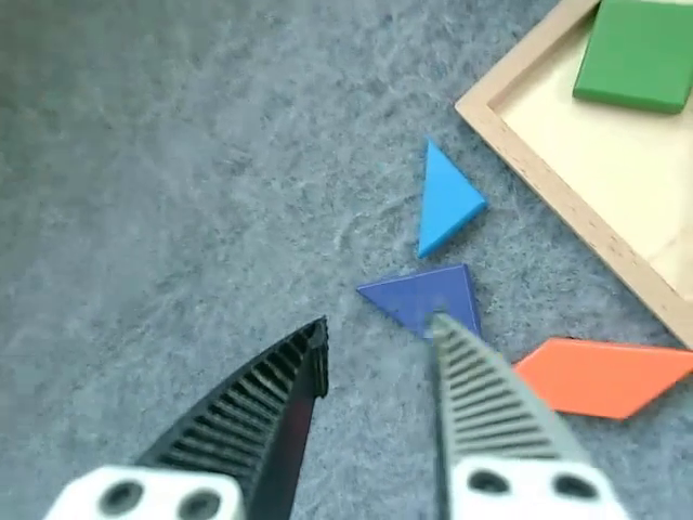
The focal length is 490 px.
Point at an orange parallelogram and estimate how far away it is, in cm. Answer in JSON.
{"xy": [605, 375], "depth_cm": 16.9}
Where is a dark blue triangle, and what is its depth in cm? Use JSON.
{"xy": [428, 296], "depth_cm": 19.4}
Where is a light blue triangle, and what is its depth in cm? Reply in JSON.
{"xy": [446, 202], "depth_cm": 19.3}
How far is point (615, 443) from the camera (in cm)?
17.7
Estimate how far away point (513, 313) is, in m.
0.190
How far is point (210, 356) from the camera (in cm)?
24.4
